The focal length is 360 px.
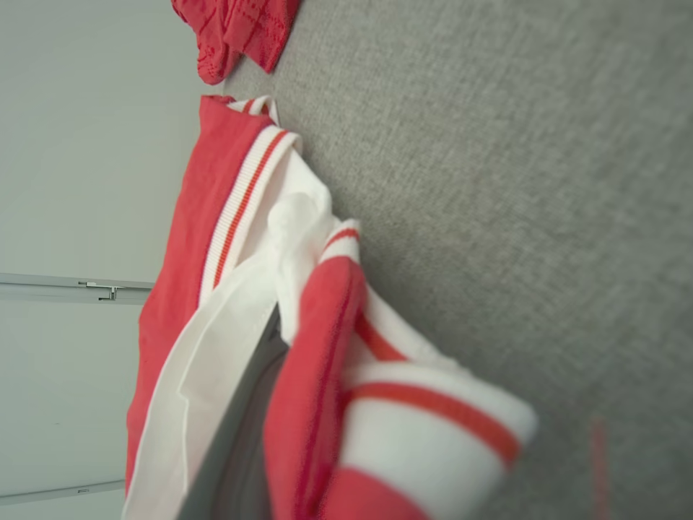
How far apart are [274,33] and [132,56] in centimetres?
53.4

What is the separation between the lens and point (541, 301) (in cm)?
6.4

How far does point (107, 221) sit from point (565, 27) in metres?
0.77

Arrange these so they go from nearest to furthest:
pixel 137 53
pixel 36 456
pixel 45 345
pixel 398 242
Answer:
pixel 398 242, pixel 137 53, pixel 45 345, pixel 36 456

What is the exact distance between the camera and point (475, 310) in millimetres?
73

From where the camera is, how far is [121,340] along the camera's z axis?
81.2cm

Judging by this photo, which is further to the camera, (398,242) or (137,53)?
(137,53)

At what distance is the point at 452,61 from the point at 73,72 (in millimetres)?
645

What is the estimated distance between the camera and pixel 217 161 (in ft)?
0.41

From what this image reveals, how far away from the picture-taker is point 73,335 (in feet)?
2.44

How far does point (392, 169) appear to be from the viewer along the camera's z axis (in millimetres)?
88

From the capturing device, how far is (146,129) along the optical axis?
1.908 ft

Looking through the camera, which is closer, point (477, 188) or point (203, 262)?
point (477, 188)

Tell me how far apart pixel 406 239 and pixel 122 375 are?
3.400 ft

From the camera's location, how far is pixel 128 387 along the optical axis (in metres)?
0.90

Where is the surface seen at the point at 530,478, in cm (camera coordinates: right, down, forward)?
(3.3, 3.9, 6.7)

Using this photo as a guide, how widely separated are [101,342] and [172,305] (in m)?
0.85

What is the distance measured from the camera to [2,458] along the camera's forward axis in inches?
33.15

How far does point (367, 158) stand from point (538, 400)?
6.5 cm

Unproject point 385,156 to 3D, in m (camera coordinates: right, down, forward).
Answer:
(0.010, -0.026, 0.090)

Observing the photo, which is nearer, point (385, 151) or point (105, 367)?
point (385, 151)

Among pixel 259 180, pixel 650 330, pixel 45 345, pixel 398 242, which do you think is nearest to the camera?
pixel 650 330

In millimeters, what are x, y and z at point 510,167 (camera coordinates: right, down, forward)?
(29, -17, 68)
